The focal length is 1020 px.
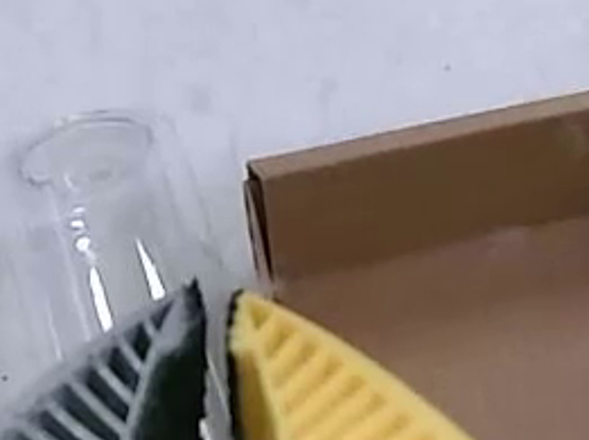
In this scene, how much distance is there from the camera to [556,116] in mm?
189

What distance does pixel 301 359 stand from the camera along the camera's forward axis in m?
0.123

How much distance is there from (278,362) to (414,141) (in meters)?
0.075

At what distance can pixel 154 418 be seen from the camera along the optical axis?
11.0 cm

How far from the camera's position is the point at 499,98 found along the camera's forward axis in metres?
0.254

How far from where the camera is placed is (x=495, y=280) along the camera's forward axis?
0.750 ft

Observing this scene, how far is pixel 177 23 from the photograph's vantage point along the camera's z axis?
264mm

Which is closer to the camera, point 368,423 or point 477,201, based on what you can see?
point 368,423

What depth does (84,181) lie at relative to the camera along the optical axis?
243mm

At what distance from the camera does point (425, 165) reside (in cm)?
19.4

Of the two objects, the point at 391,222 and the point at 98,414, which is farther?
the point at 391,222

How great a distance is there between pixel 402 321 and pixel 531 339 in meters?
0.028

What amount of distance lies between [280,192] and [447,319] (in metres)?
0.059

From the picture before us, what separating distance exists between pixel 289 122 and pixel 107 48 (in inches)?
2.08

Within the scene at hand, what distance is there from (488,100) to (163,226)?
0.086 meters

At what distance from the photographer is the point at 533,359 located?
222 mm

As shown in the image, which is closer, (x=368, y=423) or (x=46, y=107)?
(x=368, y=423)

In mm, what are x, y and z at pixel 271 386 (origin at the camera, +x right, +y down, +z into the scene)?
(-3, 19, 118)

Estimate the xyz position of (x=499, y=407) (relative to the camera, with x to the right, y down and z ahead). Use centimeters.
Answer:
(4.3, 3.9, 21.7)

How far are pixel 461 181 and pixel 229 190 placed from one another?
0.062 meters

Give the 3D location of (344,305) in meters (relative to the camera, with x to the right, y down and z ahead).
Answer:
(0.011, 0.019, 0.224)
